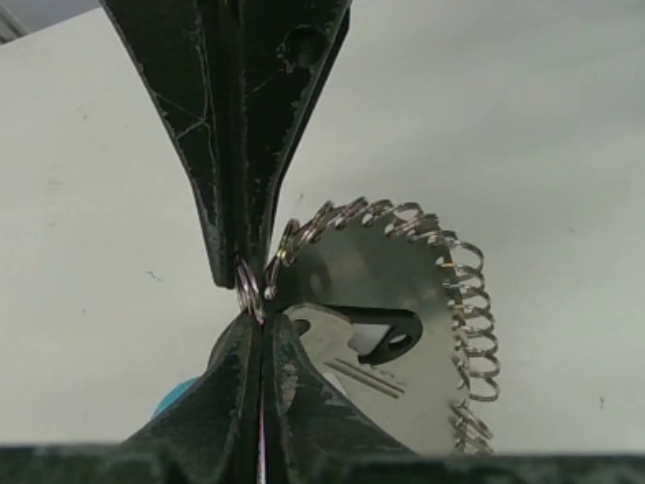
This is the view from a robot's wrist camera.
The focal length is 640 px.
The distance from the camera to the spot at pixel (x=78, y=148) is 54.9 centimeters.
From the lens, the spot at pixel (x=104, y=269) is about 44.4 centimeters away.
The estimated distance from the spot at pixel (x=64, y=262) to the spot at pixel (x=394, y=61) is 27.8 centimeters.
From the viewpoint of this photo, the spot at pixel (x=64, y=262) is 46.7 centimeters away.
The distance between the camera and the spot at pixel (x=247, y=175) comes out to 13.6 centimeters.
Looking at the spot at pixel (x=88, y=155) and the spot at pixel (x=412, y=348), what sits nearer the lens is the spot at pixel (x=412, y=348).
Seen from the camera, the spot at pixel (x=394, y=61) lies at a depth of 43.7 centimeters.
